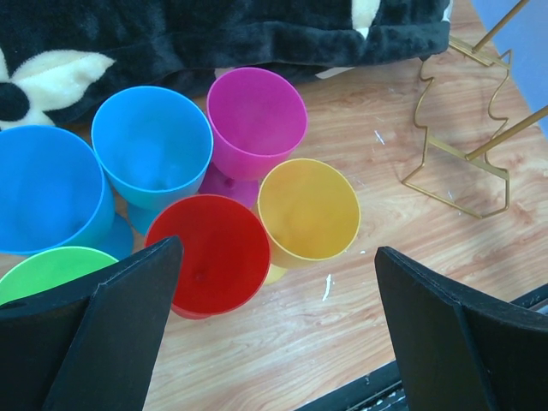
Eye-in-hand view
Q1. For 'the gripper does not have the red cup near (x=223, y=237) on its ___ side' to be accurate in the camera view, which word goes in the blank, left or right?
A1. Right.

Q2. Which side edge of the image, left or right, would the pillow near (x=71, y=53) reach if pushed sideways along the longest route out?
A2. Right.

